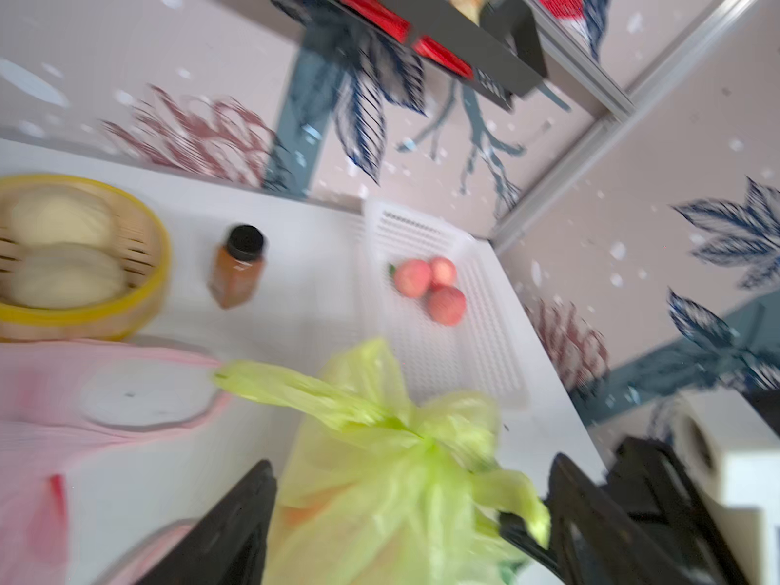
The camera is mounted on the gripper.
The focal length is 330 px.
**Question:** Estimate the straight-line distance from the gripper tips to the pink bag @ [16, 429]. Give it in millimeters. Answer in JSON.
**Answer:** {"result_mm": 367}

